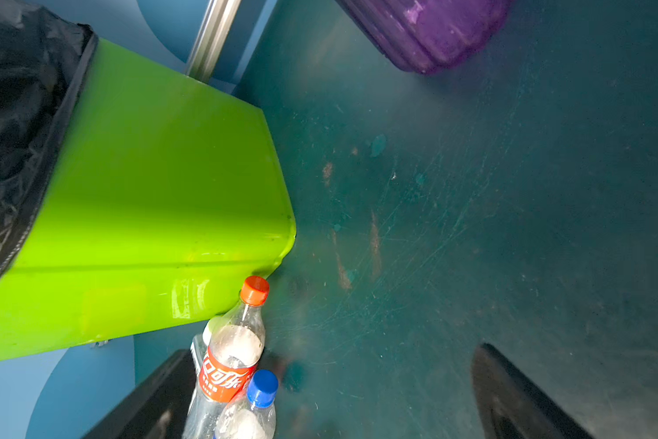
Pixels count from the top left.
does the lime-green bin at (164, 217) fall within 0.16m of gripper tips
Yes or no?
=> no
